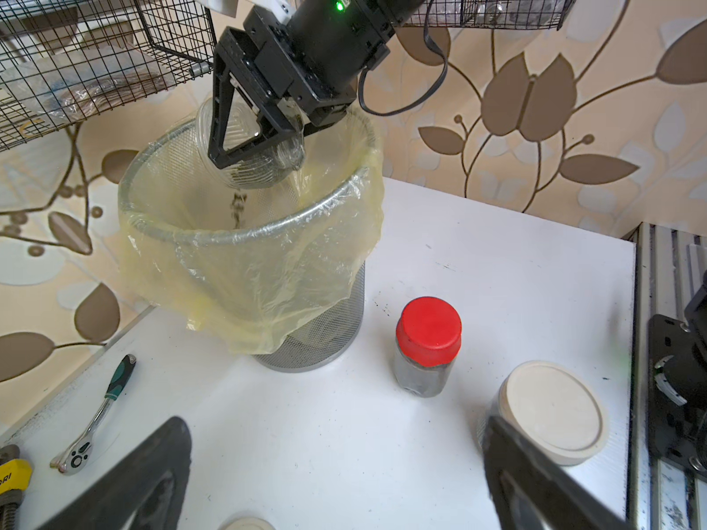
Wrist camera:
Which way is the beige lid at (556,411) from the fingertips, left or right, and how far? Roughly is fine. Spell it out.
nineteen centimetres to the right
Estimate the straight-line distance from the gripper tips to the red-lidded jar at (430,321). Roughly is fine. Spell it out.
twenty-five centimetres
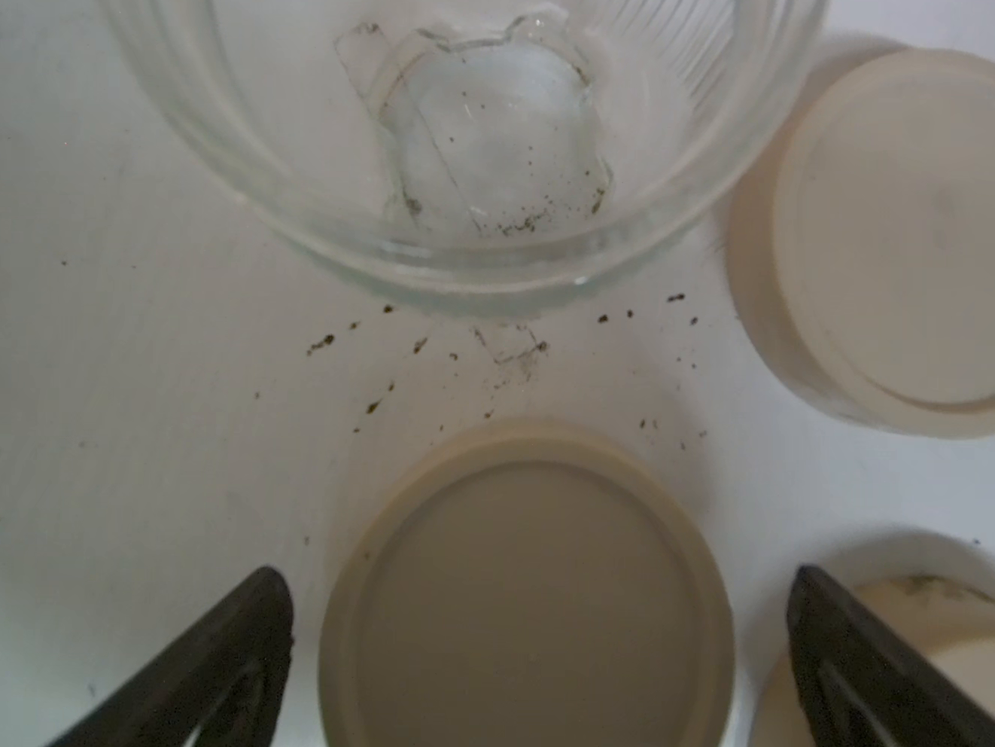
Which way is the beige lid at (920,257) from the fingertips, left or right, and how far? Roughly is fine. Spell it out.
eight centimetres to the right
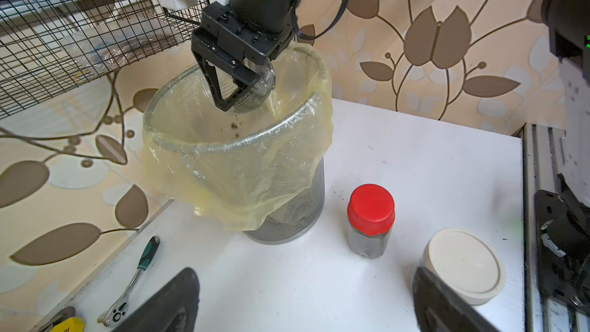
Which way is the jar at (372,202) from the fingertips, left or right, and how far? Roughly is fine. Spell it out.
ten centimetres to the right
